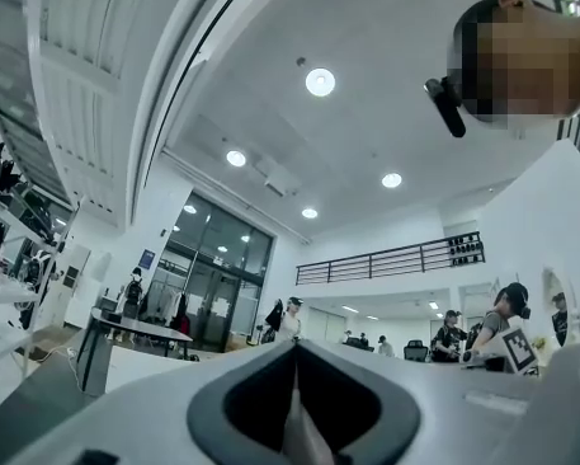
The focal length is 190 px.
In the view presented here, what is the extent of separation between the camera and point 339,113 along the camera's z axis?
169.73 inches

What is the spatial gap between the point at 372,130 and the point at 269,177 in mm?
3024

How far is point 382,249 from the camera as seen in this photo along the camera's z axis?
5.585 meters

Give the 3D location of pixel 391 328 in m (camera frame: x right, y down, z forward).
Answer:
(4.304, 3.982, 6.965)

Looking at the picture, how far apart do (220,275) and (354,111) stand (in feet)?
19.334

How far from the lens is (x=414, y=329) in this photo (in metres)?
6.414

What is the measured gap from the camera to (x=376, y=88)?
3.577 m

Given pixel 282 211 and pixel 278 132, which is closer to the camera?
pixel 278 132

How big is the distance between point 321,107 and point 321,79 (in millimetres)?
1381

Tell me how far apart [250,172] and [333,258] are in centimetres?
406.6

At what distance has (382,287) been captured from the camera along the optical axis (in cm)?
488.2

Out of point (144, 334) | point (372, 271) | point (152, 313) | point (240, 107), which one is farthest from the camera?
point (372, 271)

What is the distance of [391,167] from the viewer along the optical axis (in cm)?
512.5

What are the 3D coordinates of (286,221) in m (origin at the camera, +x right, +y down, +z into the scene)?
(-0.157, -0.458, 8.036)

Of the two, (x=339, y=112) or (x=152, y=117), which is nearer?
(x=152, y=117)

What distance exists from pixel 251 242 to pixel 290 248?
1621 mm

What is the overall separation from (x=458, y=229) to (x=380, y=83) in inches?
188.64

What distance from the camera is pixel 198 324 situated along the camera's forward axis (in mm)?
4758

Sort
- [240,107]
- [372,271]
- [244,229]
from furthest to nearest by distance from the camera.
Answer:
1. [244,229]
2. [372,271]
3. [240,107]

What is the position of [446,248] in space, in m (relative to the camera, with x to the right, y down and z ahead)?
(4.079, 0.351, 4.216)

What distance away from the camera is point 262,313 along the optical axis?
6035 millimetres

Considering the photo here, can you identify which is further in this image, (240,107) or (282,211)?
(282,211)

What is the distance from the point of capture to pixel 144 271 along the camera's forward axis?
396.8 cm
